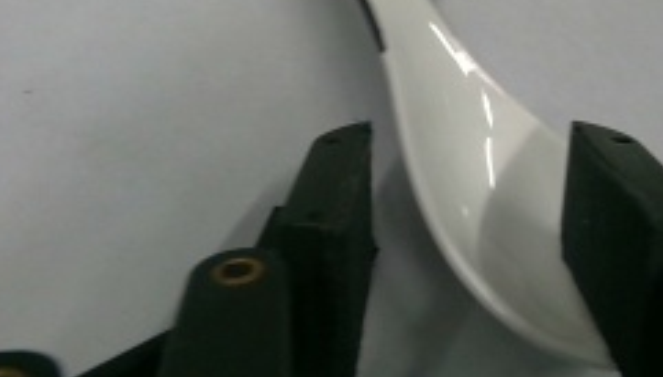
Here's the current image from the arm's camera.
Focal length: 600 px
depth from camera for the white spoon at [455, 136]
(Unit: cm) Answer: Maybe 10.3 centimetres.
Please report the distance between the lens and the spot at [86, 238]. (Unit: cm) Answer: Its depth is about 11.7 centimetres.
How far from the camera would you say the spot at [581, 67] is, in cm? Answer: That's 12.7 centimetres.
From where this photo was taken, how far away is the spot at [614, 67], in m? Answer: Roughly 0.127 metres.
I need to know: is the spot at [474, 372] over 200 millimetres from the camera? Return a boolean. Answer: false
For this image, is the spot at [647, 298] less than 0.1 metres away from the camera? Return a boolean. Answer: true
